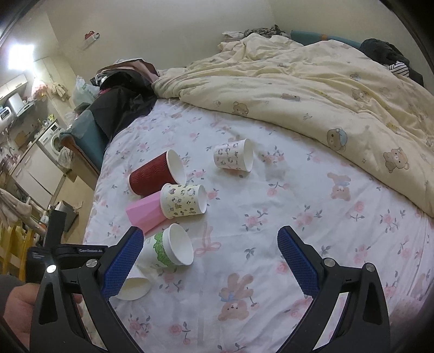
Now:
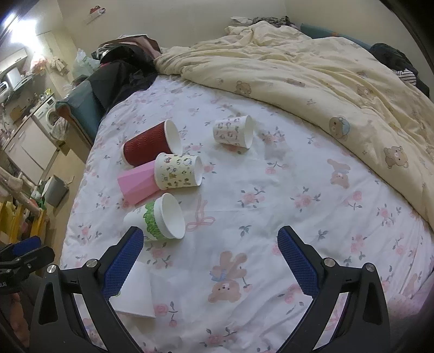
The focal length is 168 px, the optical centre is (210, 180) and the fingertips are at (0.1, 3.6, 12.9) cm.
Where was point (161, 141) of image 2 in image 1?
[164, 172]
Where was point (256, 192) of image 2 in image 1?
[259, 215]
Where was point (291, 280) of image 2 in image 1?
[296, 296]
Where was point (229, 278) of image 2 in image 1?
[237, 298]
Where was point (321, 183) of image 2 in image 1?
[322, 199]
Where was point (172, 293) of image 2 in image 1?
[184, 314]
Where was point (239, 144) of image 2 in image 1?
[240, 168]
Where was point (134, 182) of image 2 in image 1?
[142, 213]
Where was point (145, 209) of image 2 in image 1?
[154, 239]
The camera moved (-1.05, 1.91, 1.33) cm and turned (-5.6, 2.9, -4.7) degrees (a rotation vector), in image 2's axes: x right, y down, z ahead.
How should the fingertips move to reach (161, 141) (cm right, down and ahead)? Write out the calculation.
Same point in image 1: (164, 172)
Lens distortion: too large to triangulate
Estimated depth ≈ 30.7 cm
Right of the camera ≈ -9.5 cm
Down from the camera ≈ -7.6 cm
From the fingertips = (right, down, depth) - fingertips = (-9.5, -7.6, 30.7) - (0.1, 3.6, 12.9) = (-9.6, -11.2, 17.8) cm
Is that point where the fingertips would close? no
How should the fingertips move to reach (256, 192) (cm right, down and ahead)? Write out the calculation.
Same point in image 1: (259, 215)
Lens distortion: small
Without the rotation = (259, 215) rotated by (5.6, -2.9, 4.7) degrees = (247, 201)
Shift in x = 247 - 256 = -9 px, too small to triangulate
Estimated depth ≈ 27.9 cm
Right of the camera ≈ 7.9 cm
Down from the camera ≈ 2.0 cm
From the fingertips = (right, down, depth) - fingertips = (7.9, 2.0, 27.9) - (0.1, 3.6, 12.9) = (7.8, -1.6, 15.0) cm
Is that point where the fingertips would close? no
